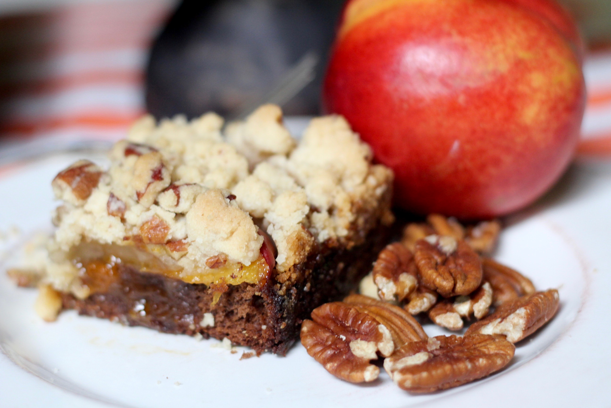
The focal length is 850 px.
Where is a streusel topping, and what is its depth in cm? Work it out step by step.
Location: (224, 188)
Edge pixels: (58, 197), (390, 175)
Span in the image = √((390 - 58)² + (197 - 175)²) = 333 px
Actual span ≈ 8.0 cm
Depth = focal length × actual span / span in the image = 850 × 8.0 / 333 = 20.4 cm
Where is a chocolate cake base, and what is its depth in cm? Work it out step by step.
Location: (238, 303)
Edge pixels: (65, 308), (370, 268)
Span in the image = √((370 - 65)² + (308 - 268)²) = 308 px
Actual span ≈ 7.4 cm
Depth = focal length × actual span / span in the image = 850 × 7.4 / 308 = 20.4 cm
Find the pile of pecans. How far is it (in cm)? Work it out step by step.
Location: (446, 300)
Edge pixels: (307, 348), (554, 289)
Span in the image = √((554 - 307)² + (348 - 289)²) = 254 px
Actual span ≈ 5.8 cm
Depth = focal length × actual span / span in the image = 850 × 5.8 / 254 = 19.4 cm
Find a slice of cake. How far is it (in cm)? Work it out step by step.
Location: (219, 227)
Edge pixels: (48, 252), (390, 198)
Span in the image = √((390 - 48)² + (252 - 198)²) = 346 px
Actual span ≈ 8.3 cm
Depth = focal length × actual span / span in the image = 850 × 8.3 / 346 = 20.4 cm
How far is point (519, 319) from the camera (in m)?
0.186
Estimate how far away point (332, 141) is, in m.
0.220
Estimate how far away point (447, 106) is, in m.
0.216
